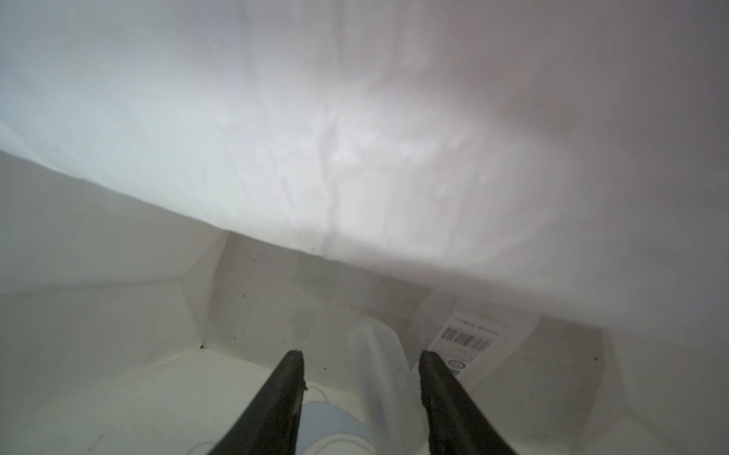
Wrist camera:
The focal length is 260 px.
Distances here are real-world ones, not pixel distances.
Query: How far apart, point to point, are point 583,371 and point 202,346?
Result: Approximately 295 mm.
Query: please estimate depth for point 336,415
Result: Approximately 205 mm.
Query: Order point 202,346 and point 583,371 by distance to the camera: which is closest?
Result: Point 583,371.
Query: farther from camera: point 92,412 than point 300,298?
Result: No.
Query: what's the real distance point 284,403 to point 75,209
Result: Approximately 130 mm.
